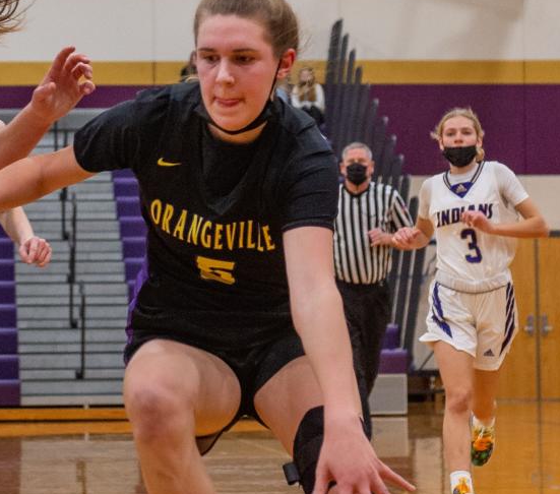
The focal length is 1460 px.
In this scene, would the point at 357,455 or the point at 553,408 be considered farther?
the point at 553,408

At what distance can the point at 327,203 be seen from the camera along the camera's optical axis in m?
3.26

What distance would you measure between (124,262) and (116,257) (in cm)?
18

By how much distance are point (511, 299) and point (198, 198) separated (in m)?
4.04

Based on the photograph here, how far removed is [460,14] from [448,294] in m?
13.9

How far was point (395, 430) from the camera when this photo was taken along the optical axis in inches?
520

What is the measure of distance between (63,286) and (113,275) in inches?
25.0

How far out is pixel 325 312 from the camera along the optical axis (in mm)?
3061

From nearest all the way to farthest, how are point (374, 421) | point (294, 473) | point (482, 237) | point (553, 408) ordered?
point (294, 473) → point (482, 237) → point (374, 421) → point (553, 408)

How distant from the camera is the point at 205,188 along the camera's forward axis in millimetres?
3428

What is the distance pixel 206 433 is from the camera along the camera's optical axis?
3.55m

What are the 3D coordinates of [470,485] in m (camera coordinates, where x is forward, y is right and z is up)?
(6.36, 0.82, -1.03)

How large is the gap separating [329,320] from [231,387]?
506 mm

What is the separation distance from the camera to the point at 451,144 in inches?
284

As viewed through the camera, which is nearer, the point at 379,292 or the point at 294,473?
the point at 294,473

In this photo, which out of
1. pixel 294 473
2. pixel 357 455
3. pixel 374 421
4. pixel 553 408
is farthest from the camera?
pixel 553 408

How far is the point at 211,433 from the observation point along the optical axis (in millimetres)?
3556

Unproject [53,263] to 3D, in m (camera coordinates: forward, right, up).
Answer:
(17.37, -2.71, -0.20)

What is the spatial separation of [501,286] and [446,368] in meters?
0.52

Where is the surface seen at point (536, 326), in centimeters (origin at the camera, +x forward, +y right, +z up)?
(2031, 353, -110)

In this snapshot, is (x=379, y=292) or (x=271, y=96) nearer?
(x=271, y=96)

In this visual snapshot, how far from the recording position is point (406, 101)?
20490mm

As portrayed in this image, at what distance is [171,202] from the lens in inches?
137
